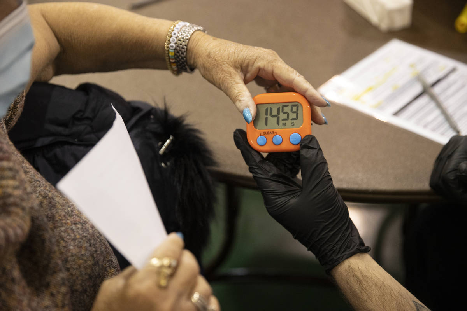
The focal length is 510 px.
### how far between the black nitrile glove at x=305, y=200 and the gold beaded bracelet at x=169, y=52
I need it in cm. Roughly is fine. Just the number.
29

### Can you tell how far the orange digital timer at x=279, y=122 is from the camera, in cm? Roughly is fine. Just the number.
64

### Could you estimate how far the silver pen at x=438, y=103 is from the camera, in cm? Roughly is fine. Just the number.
78

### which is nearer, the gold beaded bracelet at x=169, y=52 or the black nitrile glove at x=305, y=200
black nitrile glove

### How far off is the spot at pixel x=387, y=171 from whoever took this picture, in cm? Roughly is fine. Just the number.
71

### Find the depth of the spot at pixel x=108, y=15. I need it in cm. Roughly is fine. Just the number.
74

